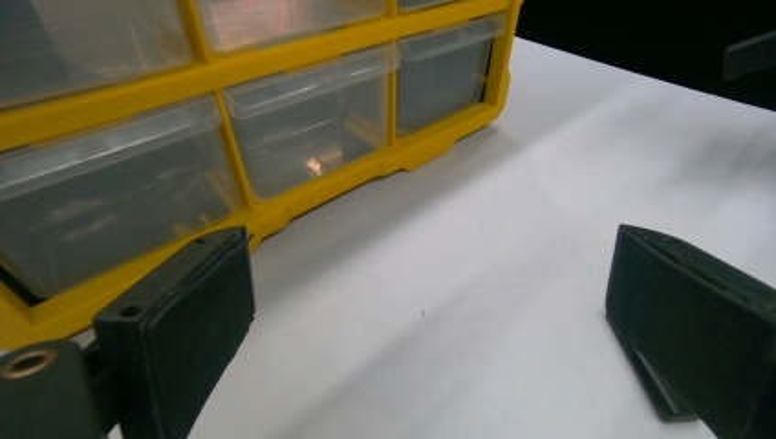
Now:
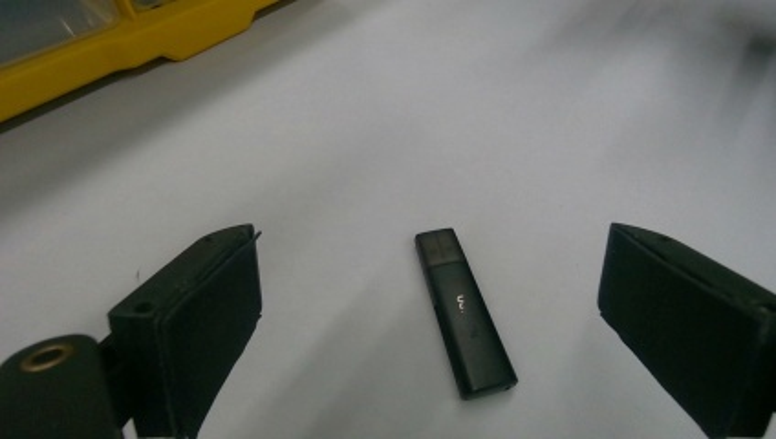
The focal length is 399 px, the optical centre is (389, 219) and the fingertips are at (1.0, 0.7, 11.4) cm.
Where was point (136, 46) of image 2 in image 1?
[392, 162]
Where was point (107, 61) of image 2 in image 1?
[375, 170]
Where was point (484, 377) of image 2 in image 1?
[678, 403]
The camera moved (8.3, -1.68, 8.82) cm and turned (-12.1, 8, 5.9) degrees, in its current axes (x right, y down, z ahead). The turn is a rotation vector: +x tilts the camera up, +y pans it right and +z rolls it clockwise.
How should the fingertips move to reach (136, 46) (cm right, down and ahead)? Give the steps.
Match in image 1: (392, 162)
Lens distortion: small
Corrected for the turn = (392, 162) rotated by (12.1, -8, -5.9) degrees = (324, 74)
Parallax in x = 324 - 136 = 188 px
Pixels from centre = 324 - 389 = -65 px
Depth = (focal length * move right - pixels from centre * move ahead) / parallax = (399 * 8.3 - (-65) * 8.82) / 188 = (3311.7 - (-573.3)) / 188 = 3885 / 188 = 20.7 cm
Right of the camera ~ -13.3 cm
Down from the camera ~ -9.1 cm
Offset = (right, down, depth) - fingertips = (-13.3, -9.1, 20.7) - (1.0, 0.7, 11.4) = (-14.3, -9.8, 9.3) cm
Would closing now pinch that exact spot? no
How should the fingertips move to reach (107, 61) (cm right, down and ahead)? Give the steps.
Match in image 1: (375, 170)
Lens distortion: small
Corrected for the turn = (375, 170) rotated by (12.1, -8, -5.9) degrees = (306, 84)
Parallax in x = 306 - 107 = 199 px
Pixels from centre = 306 - 389 = -83 px
Depth = (focal length * move right - pixels from centre * move ahead) / parallax = (399 * 8.3 - (-83) * 8.82) / 199 = (3311.7 - (-732.06)) / 199 = 4043.76 / 199 = 20.3 cm
Right of the camera ~ -14.5 cm
Down from the camera ~ -8.2 cm
Offset = (right, down, depth) - fingertips = (-14.5, -8.2, 20.3) - (1.0, 0.7, 11.4) = (-15.5, -8.9, 8.9) cm
Would closing now pinch that exact spot? no
